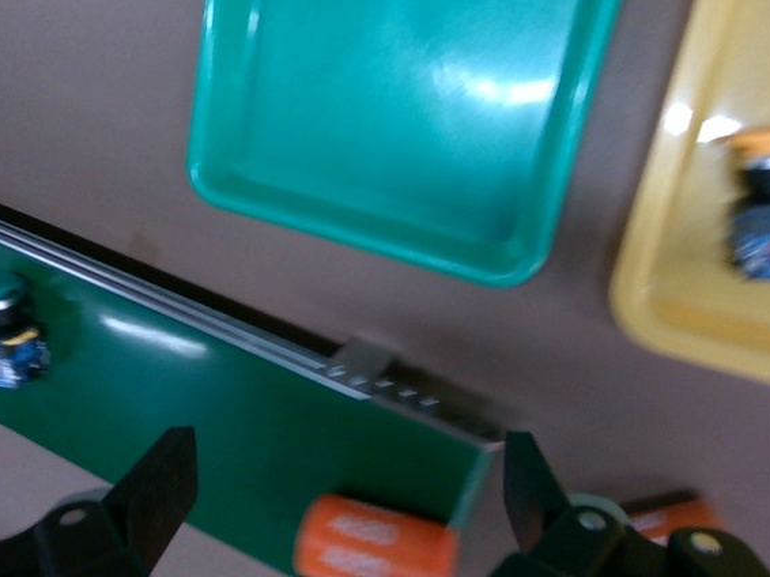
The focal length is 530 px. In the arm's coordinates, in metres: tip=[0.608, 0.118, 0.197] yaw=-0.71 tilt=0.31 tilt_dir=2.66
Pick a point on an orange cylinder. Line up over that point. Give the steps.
Orange cylinder: pixel (348, 536)
Where the gripper would land: (460, 288)
Gap right in the image: about -0.050 m
Gap up in the image: about -0.134 m
Image right, in the arm's axes = (cos(yaw), sin(yaw)) = (cos(-0.71), sin(-0.71)) = (0.758, -0.652)
Image up, in the arm's axes = (-sin(yaw), cos(yaw)) = (0.652, 0.758)
Move = gap right * image right + gap up * image up = -0.050 * (0.758, -0.652) + (-0.134) * (0.652, 0.758) = (-0.125, -0.069) m
New position = tip + move = (0.608, 0.118) + (-0.125, -0.069) = (0.483, 0.049) m
Length of the move = sqrt((-0.125)^2 + (-0.069)^2) = 0.143 m
Lined up before moving (within 0.02 m)? 0.143 >= 0.02, so no
